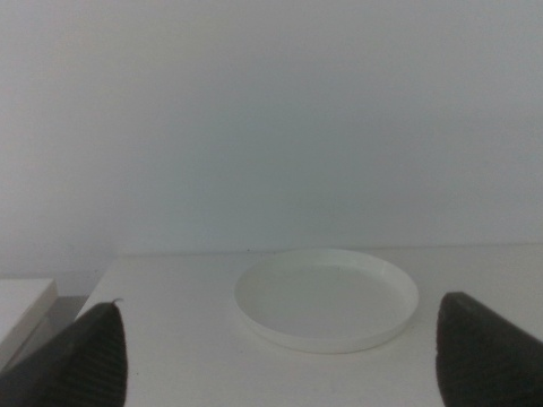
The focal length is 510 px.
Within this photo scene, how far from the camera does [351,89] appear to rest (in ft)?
1.948

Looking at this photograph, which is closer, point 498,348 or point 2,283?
point 498,348

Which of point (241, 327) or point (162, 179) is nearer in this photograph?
point (241, 327)

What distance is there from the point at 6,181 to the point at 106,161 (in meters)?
0.129

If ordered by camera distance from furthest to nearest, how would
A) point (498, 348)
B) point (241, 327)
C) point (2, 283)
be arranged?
point (2, 283) > point (241, 327) > point (498, 348)

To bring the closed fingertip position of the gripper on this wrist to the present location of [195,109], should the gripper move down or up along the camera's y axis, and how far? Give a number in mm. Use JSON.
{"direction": "up", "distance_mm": 142}

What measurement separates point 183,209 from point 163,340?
20.4 cm

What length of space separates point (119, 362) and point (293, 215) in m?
0.535

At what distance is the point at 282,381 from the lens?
1.380 feet

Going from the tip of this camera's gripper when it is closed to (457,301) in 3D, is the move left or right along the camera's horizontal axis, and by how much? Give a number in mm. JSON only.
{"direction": "right", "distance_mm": 38}

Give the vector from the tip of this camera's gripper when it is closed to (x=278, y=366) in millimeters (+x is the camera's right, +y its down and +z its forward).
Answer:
(4, 108, 319)

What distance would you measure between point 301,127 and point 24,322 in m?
0.369

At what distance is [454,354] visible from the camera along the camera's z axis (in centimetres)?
11.0

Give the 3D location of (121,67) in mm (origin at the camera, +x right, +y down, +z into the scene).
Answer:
(-171, -156, 584)

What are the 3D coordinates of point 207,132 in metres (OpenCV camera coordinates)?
(-0.076, -0.084, 0.609)

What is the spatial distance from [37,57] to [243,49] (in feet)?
0.764

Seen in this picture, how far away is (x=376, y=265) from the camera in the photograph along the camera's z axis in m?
0.582

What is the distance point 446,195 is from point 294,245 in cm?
19.8

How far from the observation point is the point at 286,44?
22.71 inches

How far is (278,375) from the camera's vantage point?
427mm

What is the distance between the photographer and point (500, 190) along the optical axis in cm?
63.5

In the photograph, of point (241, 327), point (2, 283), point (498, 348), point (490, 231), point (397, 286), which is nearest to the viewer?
point (498, 348)

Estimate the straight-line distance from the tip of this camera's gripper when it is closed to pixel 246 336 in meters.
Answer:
0.377

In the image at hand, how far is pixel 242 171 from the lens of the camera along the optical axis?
626 mm

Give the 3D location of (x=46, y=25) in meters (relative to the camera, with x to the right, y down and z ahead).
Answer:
(-0.249, -0.198, 0.568)

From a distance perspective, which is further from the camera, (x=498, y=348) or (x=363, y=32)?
(x=363, y=32)

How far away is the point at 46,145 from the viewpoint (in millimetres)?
613
